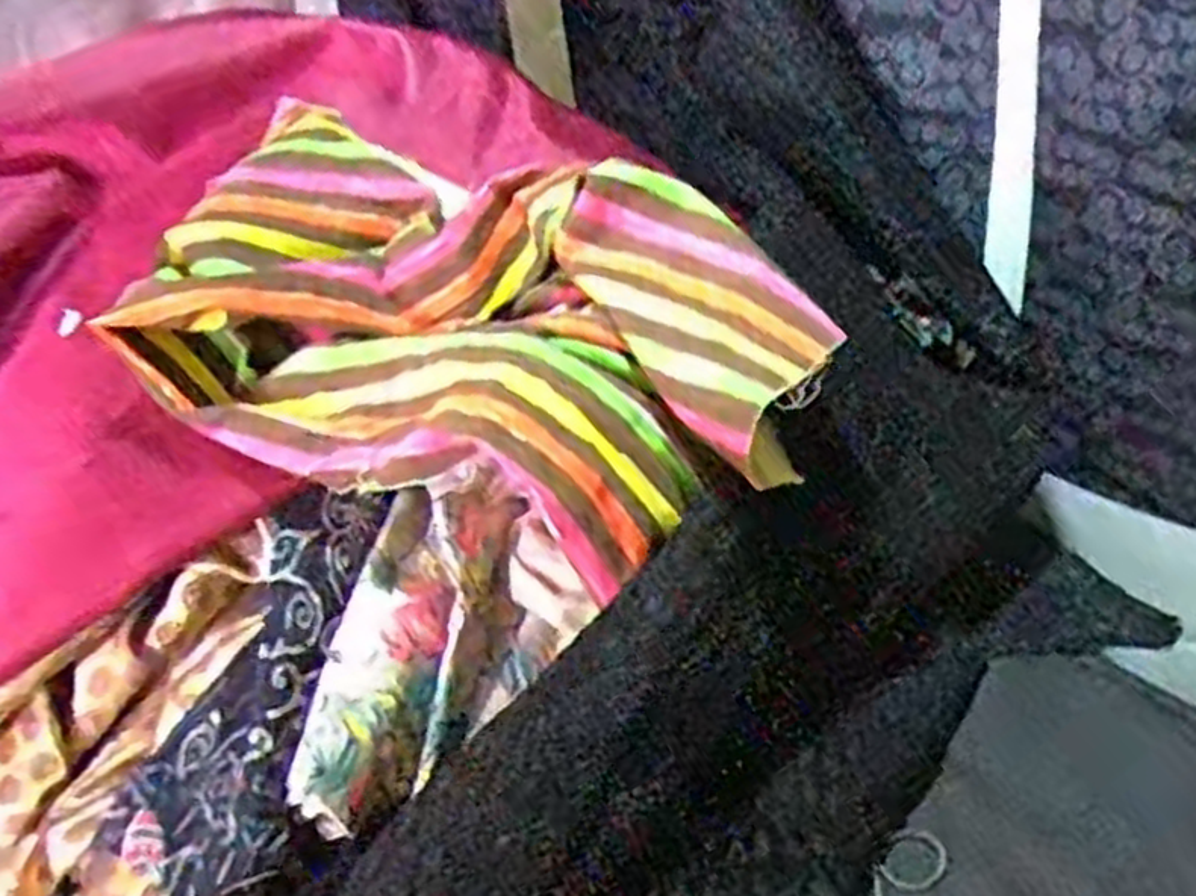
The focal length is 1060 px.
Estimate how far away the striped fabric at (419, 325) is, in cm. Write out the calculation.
Opposite edges: (175, 224), (795, 482)
Physical size: about 35.6 cm
Size in pixels = sqrt((795 - 175)^2 + (482 - 224)^2) = 672 px
Distance = focal length * physical size / size in pixels = 1060 * 35.6 / 672 = 56.2 cm
